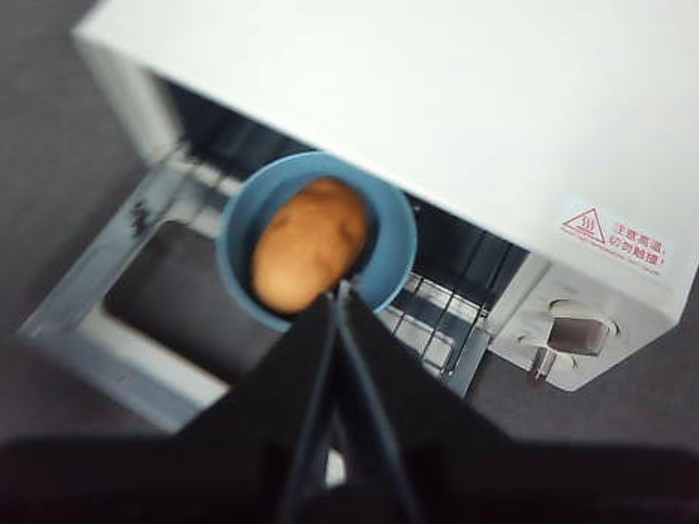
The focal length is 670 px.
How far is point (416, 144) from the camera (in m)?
0.358
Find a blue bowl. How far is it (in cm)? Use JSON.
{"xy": [382, 268], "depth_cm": 44.3}
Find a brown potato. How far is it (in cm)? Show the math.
Pixel: (312, 240)
Endpoints: (257, 295), (358, 194)
Span in pixels = sqrt((358 - 257)^2 + (295 - 194)^2) = 143 px
Physical span: about 9.1 cm
Distance from the camera = focal length * physical span / span in pixels = 670 * 9.1 / 143 = 42.6 cm
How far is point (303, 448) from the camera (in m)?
0.084
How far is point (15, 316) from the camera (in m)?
0.518
